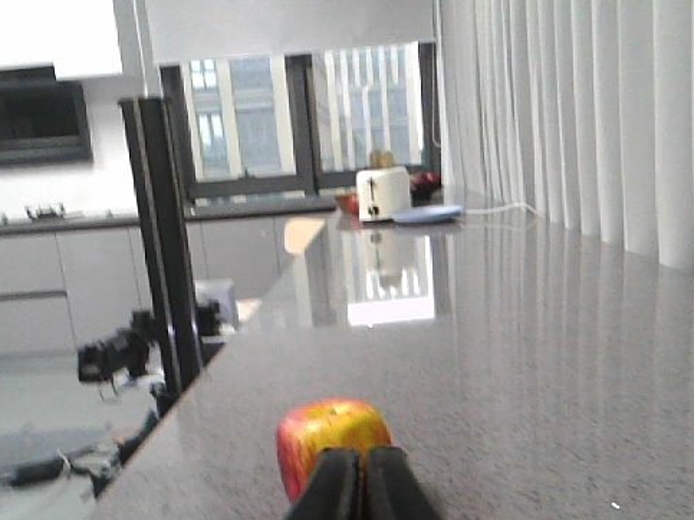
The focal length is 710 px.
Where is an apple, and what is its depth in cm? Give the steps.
Position in the image: (331, 428)
Endpoints: (277, 464), (376, 408)
Apparent span = √((376 - 277)² + (464 - 408)²) = 114 px
Actual span ≈ 6.7 cm
Distance = focal length · actual span / apparent span = 710 · 6.7 / 114 = 41.7 cm
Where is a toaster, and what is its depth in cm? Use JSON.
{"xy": [384, 191], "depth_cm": 223.6}
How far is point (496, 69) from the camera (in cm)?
246.2
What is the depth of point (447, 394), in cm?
63.0
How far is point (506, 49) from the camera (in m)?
2.270
